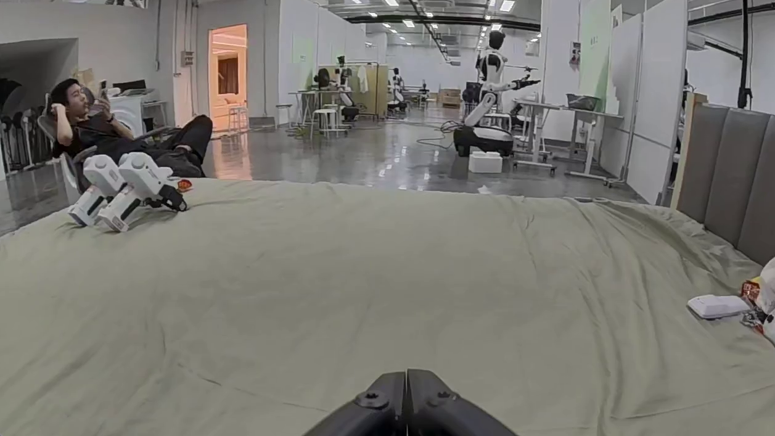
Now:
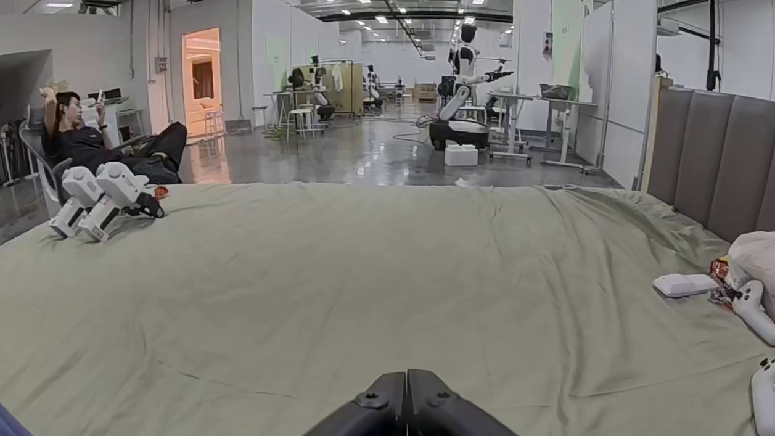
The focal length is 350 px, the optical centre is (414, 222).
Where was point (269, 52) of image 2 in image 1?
[295, 51]
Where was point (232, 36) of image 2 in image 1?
[259, 34]
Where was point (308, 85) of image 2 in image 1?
[333, 85]
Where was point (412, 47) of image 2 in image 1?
[438, 52]
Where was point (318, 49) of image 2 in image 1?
[344, 50]
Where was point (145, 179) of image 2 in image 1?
[169, 171]
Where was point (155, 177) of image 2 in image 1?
[179, 170]
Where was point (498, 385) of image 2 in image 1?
[538, 405]
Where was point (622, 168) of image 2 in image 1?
[646, 182]
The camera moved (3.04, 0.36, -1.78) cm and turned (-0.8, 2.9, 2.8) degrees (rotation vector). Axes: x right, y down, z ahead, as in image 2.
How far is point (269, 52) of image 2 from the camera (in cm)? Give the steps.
Same point in image 1: (295, 51)
Lens distortion: too large to triangulate
Estimated depth ≈ 613.4 cm
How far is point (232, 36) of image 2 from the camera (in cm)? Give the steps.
Same point in image 1: (259, 34)
Lens distortion: too large to triangulate
Estimated depth ≈ 573.6 cm
